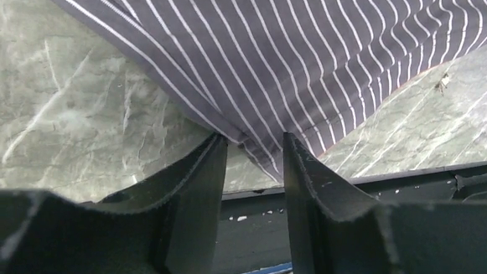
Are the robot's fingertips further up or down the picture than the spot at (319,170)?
Up
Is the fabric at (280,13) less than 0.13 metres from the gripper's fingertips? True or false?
True
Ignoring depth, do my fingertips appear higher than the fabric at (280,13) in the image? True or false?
False
